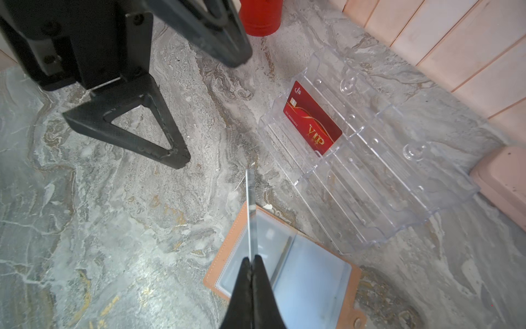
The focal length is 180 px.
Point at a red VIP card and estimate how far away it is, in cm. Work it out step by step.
Pixel: (316, 127)
Endpoints: (288, 96), (332, 145)
Size in pixels = sqrt((332 - 288)**2 + (145 - 96)**2) = 66 px
True size ~ 8.5 cm
Depth = focal length * true size / size in pixels = 180 * 8.5 / 66 = 23.2 cm
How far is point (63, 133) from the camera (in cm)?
29.3
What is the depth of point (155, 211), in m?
0.249
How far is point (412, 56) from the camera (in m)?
0.372
